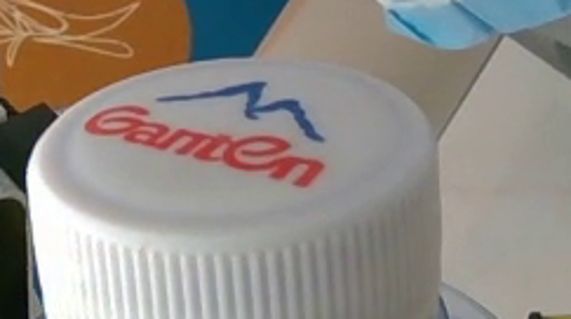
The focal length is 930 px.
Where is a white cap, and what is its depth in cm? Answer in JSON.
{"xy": [238, 209], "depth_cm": 6.3}
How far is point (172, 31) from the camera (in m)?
0.691
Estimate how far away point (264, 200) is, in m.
0.064
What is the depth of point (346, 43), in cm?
73.5
